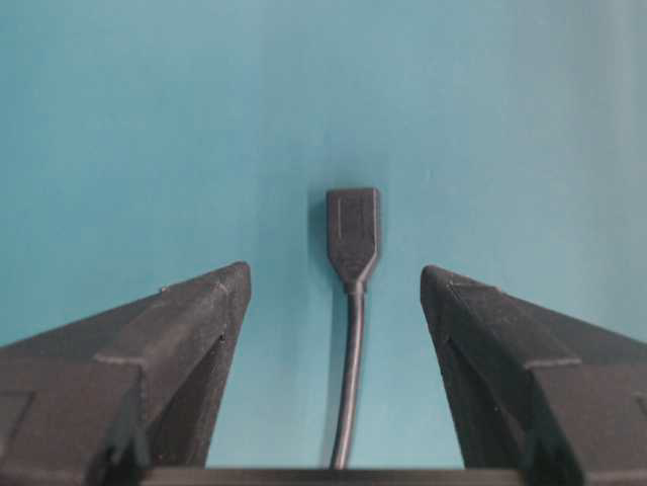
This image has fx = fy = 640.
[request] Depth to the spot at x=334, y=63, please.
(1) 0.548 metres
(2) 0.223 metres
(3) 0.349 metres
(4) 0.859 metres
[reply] (2) 0.223 metres
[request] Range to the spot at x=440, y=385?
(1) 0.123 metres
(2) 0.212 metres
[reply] (2) 0.212 metres
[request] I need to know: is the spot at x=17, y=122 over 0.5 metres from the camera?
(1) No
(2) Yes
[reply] (1) No
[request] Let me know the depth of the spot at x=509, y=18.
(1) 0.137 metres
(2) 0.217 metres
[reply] (2) 0.217 metres
